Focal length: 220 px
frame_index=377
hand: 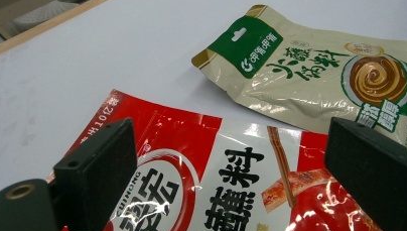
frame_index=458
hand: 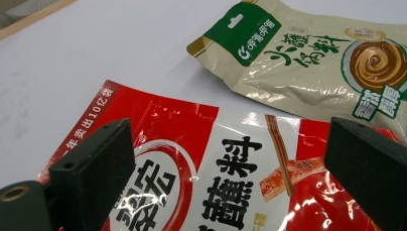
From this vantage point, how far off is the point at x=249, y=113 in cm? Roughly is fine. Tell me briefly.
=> Close to 16 cm.
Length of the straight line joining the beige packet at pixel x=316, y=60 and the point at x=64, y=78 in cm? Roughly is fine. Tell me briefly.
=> Straight line: 24 cm.
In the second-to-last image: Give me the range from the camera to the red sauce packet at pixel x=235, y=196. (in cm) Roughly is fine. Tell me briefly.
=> Maybe 13 cm.
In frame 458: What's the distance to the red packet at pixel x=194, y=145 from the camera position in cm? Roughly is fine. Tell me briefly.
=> Looks like 15 cm.
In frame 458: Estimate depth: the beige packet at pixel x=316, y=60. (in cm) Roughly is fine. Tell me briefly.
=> Looks like 17 cm.
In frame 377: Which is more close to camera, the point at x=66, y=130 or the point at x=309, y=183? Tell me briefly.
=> Closer: the point at x=309, y=183
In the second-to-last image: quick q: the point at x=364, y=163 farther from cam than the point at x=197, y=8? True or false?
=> False
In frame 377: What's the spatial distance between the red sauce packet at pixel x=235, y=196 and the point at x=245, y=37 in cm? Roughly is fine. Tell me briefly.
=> approx 15 cm
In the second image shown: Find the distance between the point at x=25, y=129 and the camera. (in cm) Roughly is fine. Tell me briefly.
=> It's roughly 19 cm from the lens.
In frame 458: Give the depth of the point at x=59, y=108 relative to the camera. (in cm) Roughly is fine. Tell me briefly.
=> It's roughly 20 cm from the lens.
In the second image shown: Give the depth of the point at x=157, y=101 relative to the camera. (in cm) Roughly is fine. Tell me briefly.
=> Somewhere near 18 cm.
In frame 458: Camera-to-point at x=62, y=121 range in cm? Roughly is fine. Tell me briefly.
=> Maybe 19 cm.
